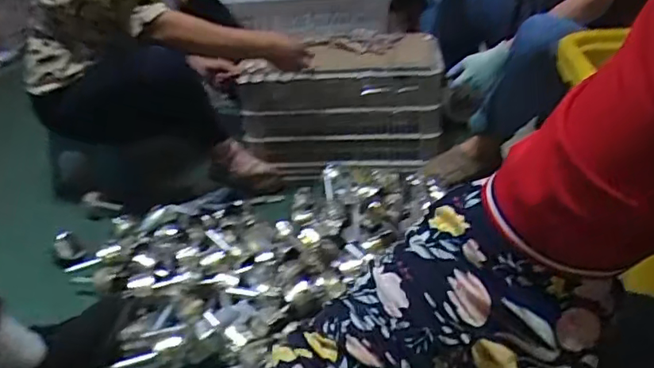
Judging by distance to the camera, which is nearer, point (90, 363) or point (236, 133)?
point (90, 363)

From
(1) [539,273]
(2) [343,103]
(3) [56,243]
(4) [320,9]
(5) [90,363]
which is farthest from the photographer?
(4) [320,9]

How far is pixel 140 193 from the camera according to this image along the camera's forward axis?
4.876ft

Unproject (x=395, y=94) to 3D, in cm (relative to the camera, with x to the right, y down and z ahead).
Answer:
(16.5, -21.4, 133.3)

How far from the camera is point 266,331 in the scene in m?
0.901

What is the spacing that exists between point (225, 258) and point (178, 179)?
0.454 meters

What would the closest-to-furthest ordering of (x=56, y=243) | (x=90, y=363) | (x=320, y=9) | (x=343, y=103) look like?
(x=90, y=363)
(x=56, y=243)
(x=343, y=103)
(x=320, y=9)

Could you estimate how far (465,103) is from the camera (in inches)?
53.07

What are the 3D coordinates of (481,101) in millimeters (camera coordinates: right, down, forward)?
(352, -188, 1269)

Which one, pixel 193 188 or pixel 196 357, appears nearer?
pixel 196 357

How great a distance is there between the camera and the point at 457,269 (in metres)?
0.290

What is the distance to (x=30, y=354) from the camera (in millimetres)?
814

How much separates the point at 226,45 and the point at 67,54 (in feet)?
1.151

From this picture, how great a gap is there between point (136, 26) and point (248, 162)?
1.453 feet

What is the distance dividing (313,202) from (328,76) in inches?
12.72

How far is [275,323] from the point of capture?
0.914 m

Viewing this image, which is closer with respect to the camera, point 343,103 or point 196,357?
point 196,357

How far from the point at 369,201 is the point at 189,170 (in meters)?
0.537

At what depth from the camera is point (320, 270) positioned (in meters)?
1.016

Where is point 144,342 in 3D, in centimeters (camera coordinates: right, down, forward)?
(-30.4, 26.4, 92.7)

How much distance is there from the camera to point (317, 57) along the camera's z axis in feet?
4.414

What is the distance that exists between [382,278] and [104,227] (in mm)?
1200

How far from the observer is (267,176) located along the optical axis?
1.455 metres
